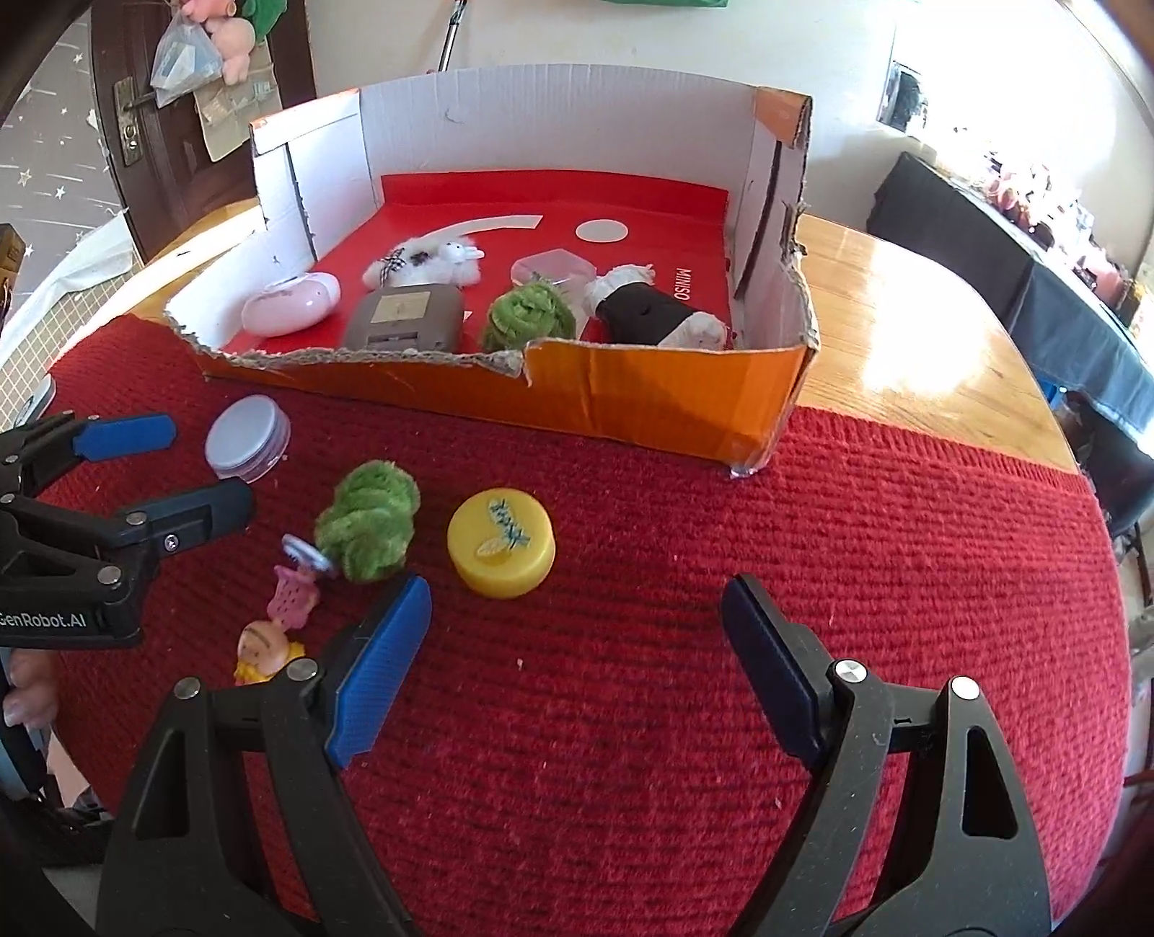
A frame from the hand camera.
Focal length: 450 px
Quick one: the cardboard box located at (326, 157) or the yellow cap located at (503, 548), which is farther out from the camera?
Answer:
the cardboard box
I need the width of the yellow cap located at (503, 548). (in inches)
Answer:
1.1 in
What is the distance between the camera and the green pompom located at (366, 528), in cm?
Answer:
10.6 cm
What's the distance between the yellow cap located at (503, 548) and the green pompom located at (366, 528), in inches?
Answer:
1.4 in
